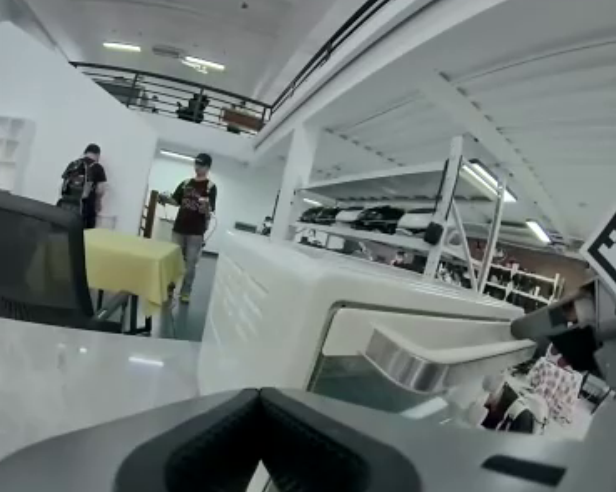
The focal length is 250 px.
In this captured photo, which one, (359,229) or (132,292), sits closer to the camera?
(132,292)

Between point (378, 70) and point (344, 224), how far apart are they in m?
1.182

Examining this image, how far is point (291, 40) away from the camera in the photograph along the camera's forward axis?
4.655 meters

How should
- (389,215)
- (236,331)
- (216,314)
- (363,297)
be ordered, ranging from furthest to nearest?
(389,215)
(216,314)
(236,331)
(363,297)

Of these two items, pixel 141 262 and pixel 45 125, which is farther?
pixel 45 125

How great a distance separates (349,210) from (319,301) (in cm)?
201.4

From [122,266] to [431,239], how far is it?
156.6 centimetres

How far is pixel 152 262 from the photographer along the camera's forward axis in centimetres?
114.1

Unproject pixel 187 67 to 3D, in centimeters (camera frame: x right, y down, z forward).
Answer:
(-313.6, -517.0, 586.0)

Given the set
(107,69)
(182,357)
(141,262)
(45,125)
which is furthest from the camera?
(107,69)

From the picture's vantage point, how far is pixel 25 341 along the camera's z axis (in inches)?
10.12

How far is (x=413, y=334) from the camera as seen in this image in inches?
7.28

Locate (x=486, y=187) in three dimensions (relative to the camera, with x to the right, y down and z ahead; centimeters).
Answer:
(110.6, -36.7, 144.8)

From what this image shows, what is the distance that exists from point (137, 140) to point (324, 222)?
9.035 feet

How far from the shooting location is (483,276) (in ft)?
4.853

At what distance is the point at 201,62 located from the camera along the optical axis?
19.281 ft

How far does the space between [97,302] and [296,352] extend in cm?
227.4

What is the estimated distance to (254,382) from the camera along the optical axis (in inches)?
6.69

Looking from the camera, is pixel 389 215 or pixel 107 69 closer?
pixel 389 215

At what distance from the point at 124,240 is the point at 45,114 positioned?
3045 mm

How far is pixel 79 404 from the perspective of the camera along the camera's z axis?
0.688 ft

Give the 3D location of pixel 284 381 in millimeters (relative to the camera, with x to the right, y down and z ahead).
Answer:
(-12, 83, 142)

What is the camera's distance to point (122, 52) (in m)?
4.968
